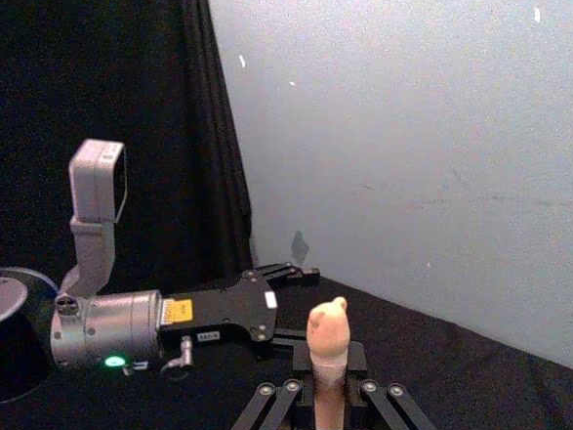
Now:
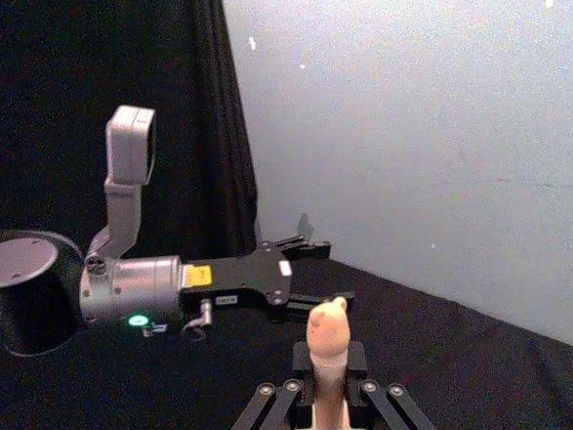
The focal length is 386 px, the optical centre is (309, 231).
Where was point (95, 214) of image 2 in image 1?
hidden
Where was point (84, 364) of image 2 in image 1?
[69, 398]
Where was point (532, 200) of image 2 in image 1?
[528, 219]
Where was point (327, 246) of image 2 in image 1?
[316, 274]
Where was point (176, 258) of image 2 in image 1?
[155, 293]
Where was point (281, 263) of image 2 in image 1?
[267, 294]
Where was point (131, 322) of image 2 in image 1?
[107, 363]
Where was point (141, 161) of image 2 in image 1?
[108, 199]
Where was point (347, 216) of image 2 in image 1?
[342, 234]
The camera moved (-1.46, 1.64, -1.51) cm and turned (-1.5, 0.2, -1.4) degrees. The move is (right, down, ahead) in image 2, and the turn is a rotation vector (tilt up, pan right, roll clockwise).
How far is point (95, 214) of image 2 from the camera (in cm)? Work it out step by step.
In image 1: hidden, so can't triangulate
Depth ≈ 84.2 cm
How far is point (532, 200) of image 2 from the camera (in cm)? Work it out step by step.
In image 1: (528, 219)
Lens distortion: small
Corrected for the turn = (528, 219) rotated by (1.5, -0.2, 1.4) degrees = (527, 214)
Disparity in y = 214 − 200 = 14 px
Pixels from centre = 214 − 231 = -17 px
Depth = (focal length × move down − pixels from centre × move ahead) ÷ disparity = (386 × 1.64 − (-17) × (-1.51)) ÷ 14 = (633.04 − 25.67) ÷ 14 = 607.37 ÷ 14 = 43.4 cm
